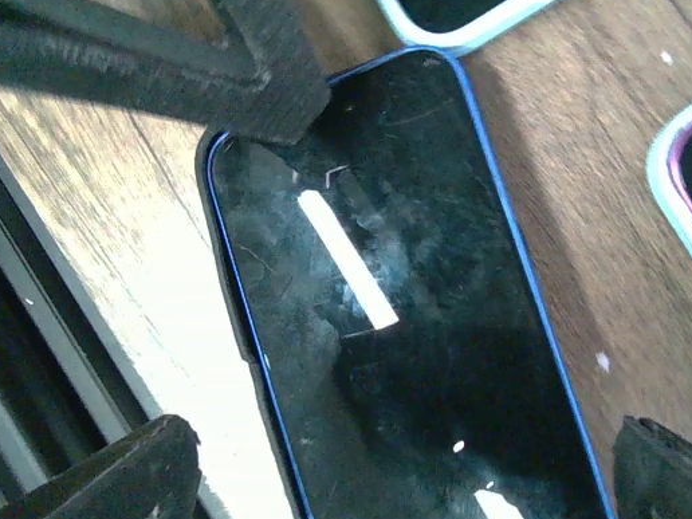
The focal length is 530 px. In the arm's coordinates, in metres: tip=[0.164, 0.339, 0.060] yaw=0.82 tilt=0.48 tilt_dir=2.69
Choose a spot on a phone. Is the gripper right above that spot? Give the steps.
Phone: at (392, 321)
Where the gripper would land: (424, 406)
Error right in the image ≈ -0.008 m
Error up in the image ≈ 0.020 m
Image right, in the arm's axes = (cos(yaw), sin(yaw)) = (cos(0.82), sin(0.82)) = (0.682, 0.731)
Image up, in the arm's axes = (-sin(yaw), cos(yaw)) = (-0.731, 0.682)
Move = error right · image right + error up · image up = -0.008 · (0.682, 0.731) + 0.020 · (-0.731, 0.682) = (-0.020, 0.008) m
New position = tip + move = (0.164, 0.339) + (-0.020, 0.008) = (0.144, 0.347) m
Distance to move = √((-0.020)² + 0.008²) = 0.022 m
Lined up (within 0.02 m)? 0.022 ≥ 0.02, so no
